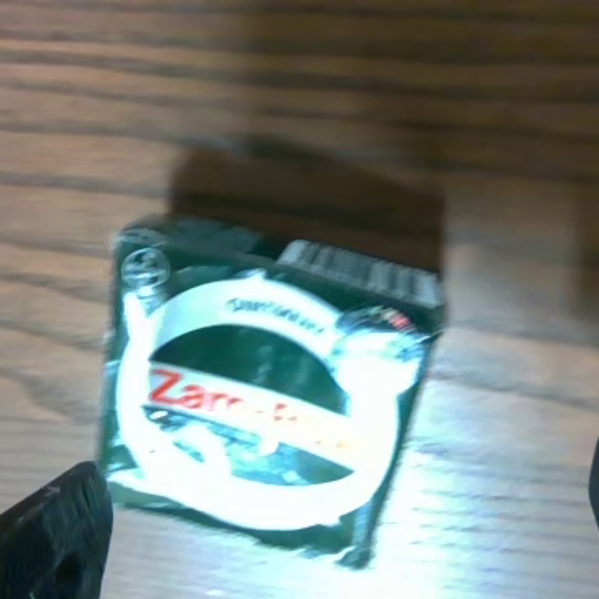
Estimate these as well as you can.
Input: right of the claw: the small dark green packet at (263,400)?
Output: Nope.
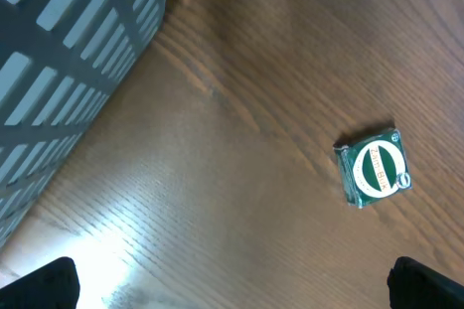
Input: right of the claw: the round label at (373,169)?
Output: Yep.
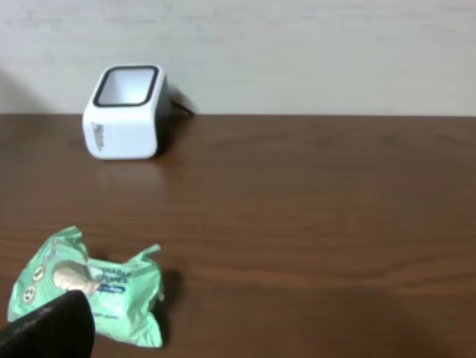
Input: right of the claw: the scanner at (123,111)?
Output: Nope.
